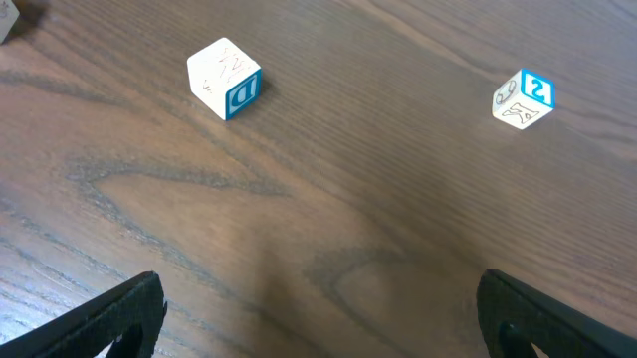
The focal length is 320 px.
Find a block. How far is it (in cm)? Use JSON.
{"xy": [224, 73], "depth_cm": 17.7}
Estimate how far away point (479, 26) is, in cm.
31.1
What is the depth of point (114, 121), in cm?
18.5
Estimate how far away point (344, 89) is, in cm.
23.6
